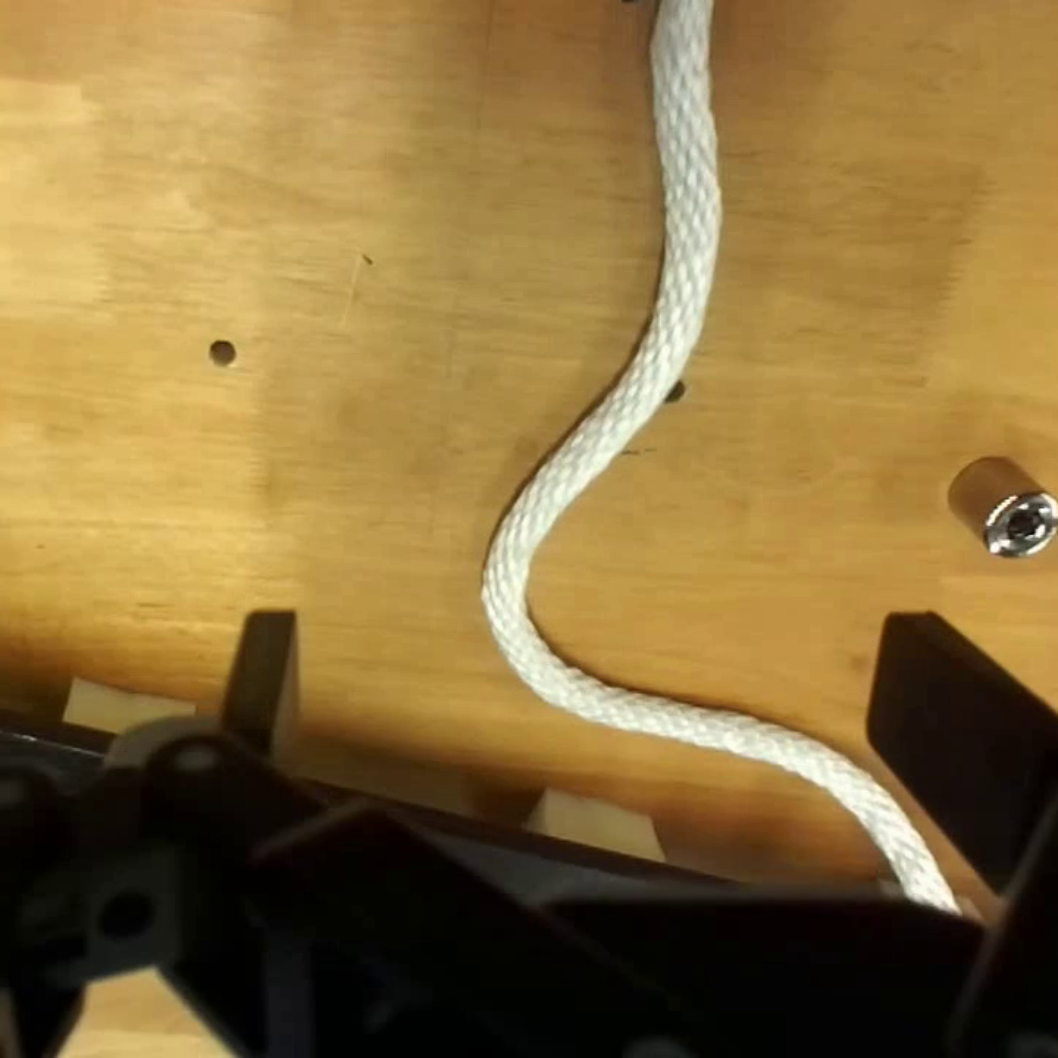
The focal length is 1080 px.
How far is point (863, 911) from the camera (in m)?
0.094
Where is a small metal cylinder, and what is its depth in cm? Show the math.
Position in the image: (1010, 512)
Edges: (964, 468), (1044, 548)
Span in pixels = sqrt((1044 - 964)^2 + (548 - 468)^2) = 113 px
Real span: about 3.8 cm
Depth = focal length * real span / span in pixels = 1080 * 3.8 / 113 = 36.3 cm
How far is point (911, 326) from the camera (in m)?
0.368
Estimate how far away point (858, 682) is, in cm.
44.2
